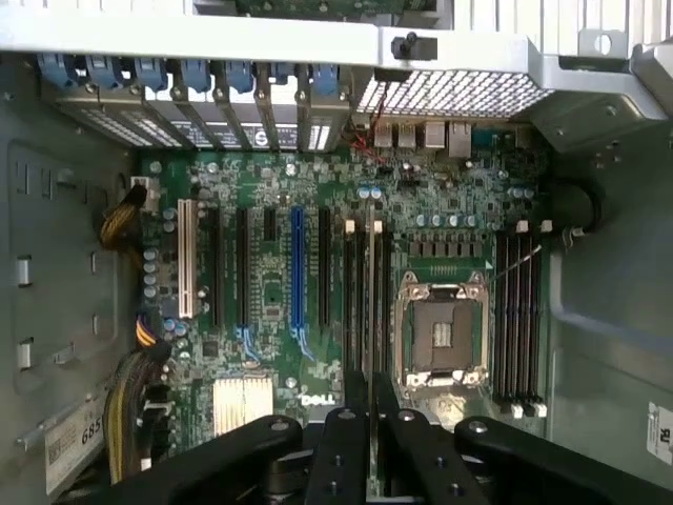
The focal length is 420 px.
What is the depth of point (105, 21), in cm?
15.8
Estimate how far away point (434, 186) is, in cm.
32.9
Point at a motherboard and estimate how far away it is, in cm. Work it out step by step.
Location: (298, 268)
Edge pixels: (142, 301), (544, 277)
Size in the image = sqrt((544 - 142)^2 + (301 - 277)^2) = 403 px
Actual size ≈ 31.8 cm
Distance = focal length * actual size / size in the image = 420 * 31.8 / 403 = 33.1 cm
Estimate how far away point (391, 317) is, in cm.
32.8
